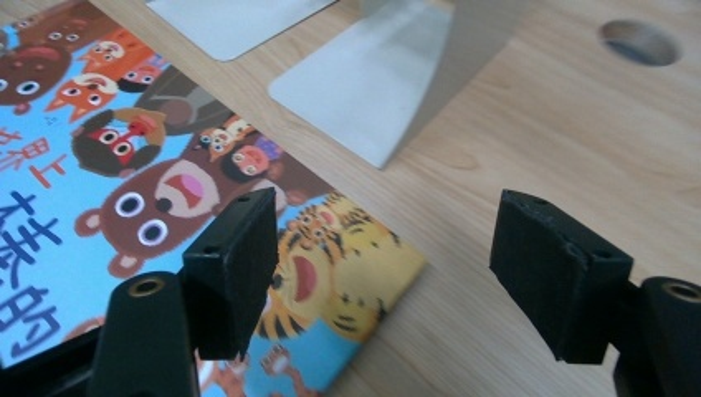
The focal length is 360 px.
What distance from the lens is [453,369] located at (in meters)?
0.132

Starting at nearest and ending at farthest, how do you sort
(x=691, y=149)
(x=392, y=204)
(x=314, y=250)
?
1. (x=314, y=250)
2. (x=392, y=204)
3. (x=691, y=149)

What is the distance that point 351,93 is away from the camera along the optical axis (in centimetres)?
20.1

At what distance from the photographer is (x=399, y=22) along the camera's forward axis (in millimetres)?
237

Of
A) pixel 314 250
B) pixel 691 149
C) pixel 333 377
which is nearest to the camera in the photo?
pixel 333 377

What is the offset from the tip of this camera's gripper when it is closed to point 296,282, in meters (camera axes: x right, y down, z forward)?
(-0.029, 0.025, 0.024)

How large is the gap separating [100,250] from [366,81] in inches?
6.05

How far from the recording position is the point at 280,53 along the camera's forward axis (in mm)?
217

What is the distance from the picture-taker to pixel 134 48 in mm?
203

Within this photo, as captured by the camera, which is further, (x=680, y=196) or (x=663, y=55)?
(x=663, y=55)

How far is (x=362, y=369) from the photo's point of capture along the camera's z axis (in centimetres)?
13.1

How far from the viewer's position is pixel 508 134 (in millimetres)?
191

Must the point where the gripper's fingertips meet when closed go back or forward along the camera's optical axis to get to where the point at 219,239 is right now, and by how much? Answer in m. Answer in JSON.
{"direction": "back", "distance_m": 0.040}

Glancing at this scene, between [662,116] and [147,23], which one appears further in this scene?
[147,23]

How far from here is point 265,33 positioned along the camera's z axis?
8.88 inches

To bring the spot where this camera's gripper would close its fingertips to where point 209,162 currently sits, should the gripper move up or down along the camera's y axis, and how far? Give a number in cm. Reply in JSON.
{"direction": "up", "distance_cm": 2.3}

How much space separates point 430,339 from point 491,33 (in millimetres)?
156

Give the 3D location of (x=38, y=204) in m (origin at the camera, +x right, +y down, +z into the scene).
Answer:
(-0.132, 0.003, 0.151)

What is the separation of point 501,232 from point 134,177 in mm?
151

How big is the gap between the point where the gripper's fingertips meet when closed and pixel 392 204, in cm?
5.6

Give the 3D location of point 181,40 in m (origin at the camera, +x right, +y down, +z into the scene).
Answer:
(-0.104, -0.097, 0.221)

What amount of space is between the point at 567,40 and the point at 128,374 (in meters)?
0.286

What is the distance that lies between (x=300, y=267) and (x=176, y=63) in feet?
0.496

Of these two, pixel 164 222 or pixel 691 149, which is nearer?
pixel 164 222

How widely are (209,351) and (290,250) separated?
0.071 metres

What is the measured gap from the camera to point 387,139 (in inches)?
7.29

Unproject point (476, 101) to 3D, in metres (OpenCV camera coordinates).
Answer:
(0.072, -0.055, 0.203)
